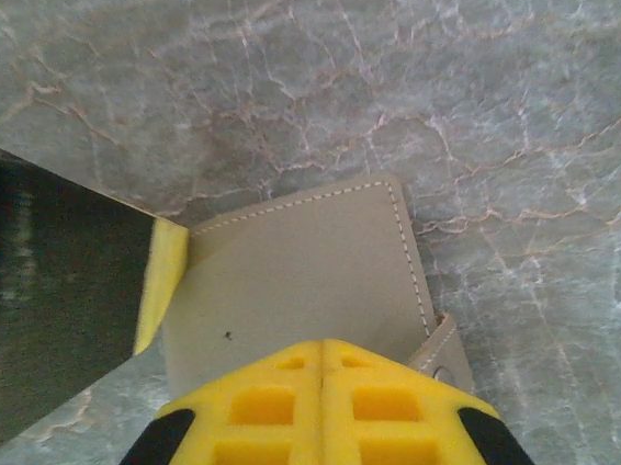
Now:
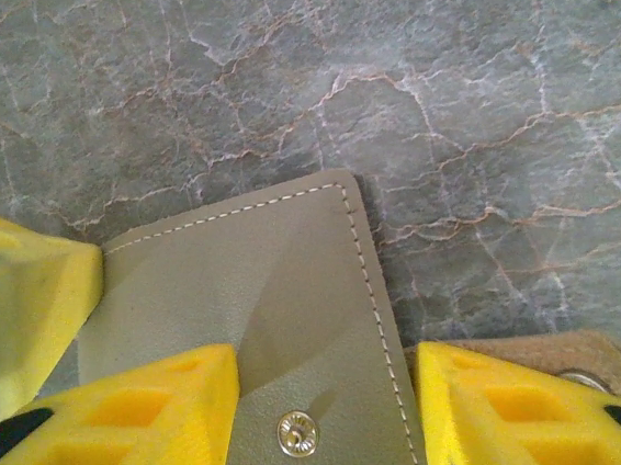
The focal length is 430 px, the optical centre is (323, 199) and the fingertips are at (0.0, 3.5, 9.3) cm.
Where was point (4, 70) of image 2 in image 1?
[103, 89]
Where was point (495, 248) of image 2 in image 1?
[493, 239]
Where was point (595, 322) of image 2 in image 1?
[560, 291]
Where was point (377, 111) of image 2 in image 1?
[412, 140]
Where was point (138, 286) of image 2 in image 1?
[222, 261]
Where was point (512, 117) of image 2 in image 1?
[505, 150]
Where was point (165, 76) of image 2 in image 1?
[246, 103]
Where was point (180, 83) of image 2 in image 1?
[258, 110]
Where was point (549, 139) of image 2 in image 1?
[530, 165]
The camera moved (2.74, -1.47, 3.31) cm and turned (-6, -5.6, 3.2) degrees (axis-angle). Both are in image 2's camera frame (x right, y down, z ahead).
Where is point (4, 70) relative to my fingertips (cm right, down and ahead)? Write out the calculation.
In image 1: (103, 89)
Lens distortion: small
Without the rotation = (103, 89) rotated by (6, 5.6, -3.2) degrees = (141, 57)
Parallax in x = 141 - 4 = 137 px
Pixels from centre = 141 - 323 = -182 px
Depth = (focal length * move right - pixels from centre * move ahead) / parallax = (430 * 2.74 - (-182) * 3.31) / 137 = (1178.2 - (-602.42)) / 137 = 1780.62 / 137 = 13.0 cm
Right of the camera ≈ -9.8 cm
Down from the camera ≈ -3.9 cm
Offset = (right, down, depth) - fingertips = (-9.8, -3.9, 13.0) - (0.0, 3.5, 9.3) = (-9.8, -7.4, 3.7) cm
Between the fingers? no
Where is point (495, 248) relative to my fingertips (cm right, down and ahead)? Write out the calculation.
In image 1: (493, 239)
Lens distortion: small
Without the rotation = (493, 239) rotated by (6, 5.6, -3.2) degrees = (544, 183)
Parallax in y = 183 - 248 = -65 px
Pixels from centre = 183 - 199 = -16 px
Depth = (focal length * move down - pixels from centre * move ahead) / parallax = (430 * (-1.47) - (-16) * 3.31) / (-65) = (-632.1 - (-52.96)) / (-65) = -579.14 / (-65) = 8.9 cm
Right of the camera = (x - centre x) * depth / focal length = (495 - 323) * 8.9 / 430 = 3.6 cm
Down from the camera = (y - centre y) * depth / focal length = (248 - 199) * 8.9 / 430 = 1.0 cm
Offset = (right, down, depth) - fingertips = (3.6, 1.0, 8.9) - (0.0, 3.5, 9.3) = (3.6, -2.5, -0.4) cm
Between the fingers? no
